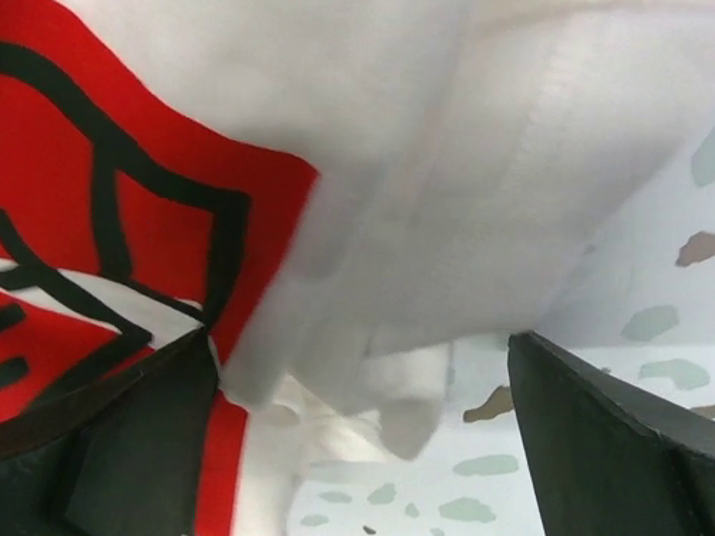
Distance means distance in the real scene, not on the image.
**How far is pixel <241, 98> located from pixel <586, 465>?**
The distance is about 3.8 inches.

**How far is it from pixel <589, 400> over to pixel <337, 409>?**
Around 3.0 inches, point to point.

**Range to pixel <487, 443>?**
It's about 6.9 inches away.

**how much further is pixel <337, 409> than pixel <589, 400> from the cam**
Close to 2.4 inches.

